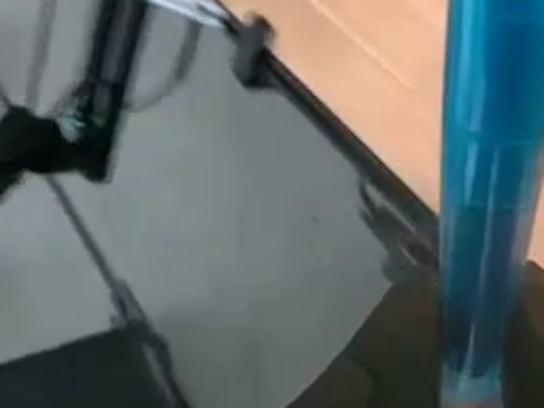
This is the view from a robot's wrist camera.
Q: How much distance separates the camera from point (15, 264)?
[a] 3.60m
[b] 2.50m
A: a
Q: How far does the camera sit from point (513, 364)?
[a] 0.04m
[b] 0.08m
A: b
Q: 1m — is point (222, 211) closer than that to the camera?
[a] Yes
[b] No
A: b
Q: How far is point (513, 394) from me, looking through this camera?
[a] 0.08m
[b] 0.13m
A: a
Q: What distance separates point (13, 228) from the camera?
[a] 7.17m
[b] 3.57m
A: b
